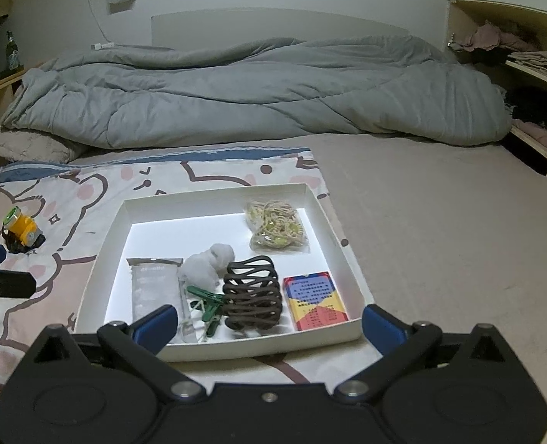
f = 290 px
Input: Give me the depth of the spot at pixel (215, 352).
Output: ~25.6 centimetres
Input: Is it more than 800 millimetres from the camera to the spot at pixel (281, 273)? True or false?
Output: false
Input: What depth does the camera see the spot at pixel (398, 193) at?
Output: ~55.9 centimetres
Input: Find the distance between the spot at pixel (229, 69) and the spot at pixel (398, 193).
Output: ~63.2 centimetres
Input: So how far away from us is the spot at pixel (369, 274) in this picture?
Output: ~39.0 centimetres
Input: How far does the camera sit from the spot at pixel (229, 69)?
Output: ~80.7 centimetres
